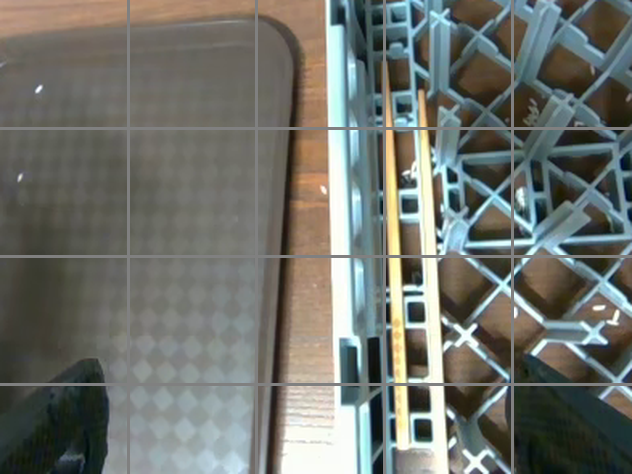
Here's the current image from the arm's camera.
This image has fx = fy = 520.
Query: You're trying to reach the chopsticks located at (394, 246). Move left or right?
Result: right
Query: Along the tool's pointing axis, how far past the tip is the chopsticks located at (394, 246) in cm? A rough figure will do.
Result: 21 centimetres
